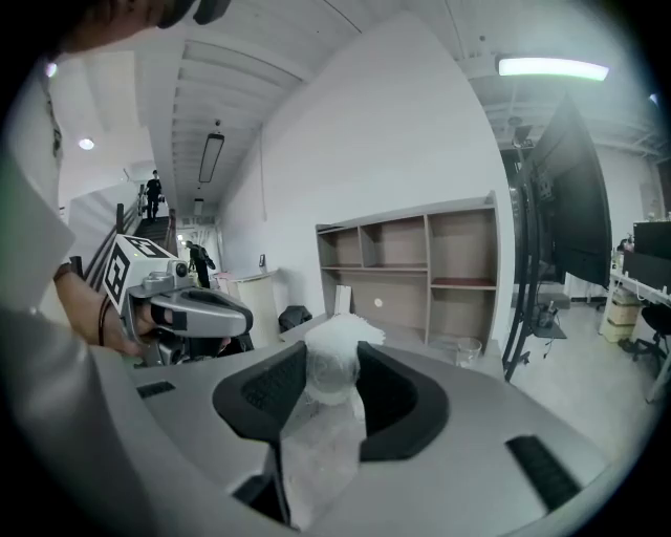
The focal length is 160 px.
How far is the surface at (328, 303) from me, looking through this camera, in millimetres? No need to be exact. Say it as you would aloud.
Answer: One thousand sixty-six millimetres.
How far is the surface at (279, 230) from me, looking through this camera, in millimetres? No need to be exact. Say it as you would aloud.
Answer: One thousand five hundred thirty-six millimetres.
How far is the surface at (240, 158) from me, looking through this camera, in millimetres? No need to be exact. Say it as you would aloud.
Answer: Two thousand one hundred eighty-nine millimetres.
How far is the surface at (466, 218) from me, looking through this camera, in millimetres? No need to be exact. Say it as you would aloud.
Answer: Five hundred forty-five millimetres.
How far is the surface at (394, 184) from me, looking through this camera, in millimetres? No need to be exact. Say it as you would aloud.
Answer: Seven hundred twenty-seven millimetres.
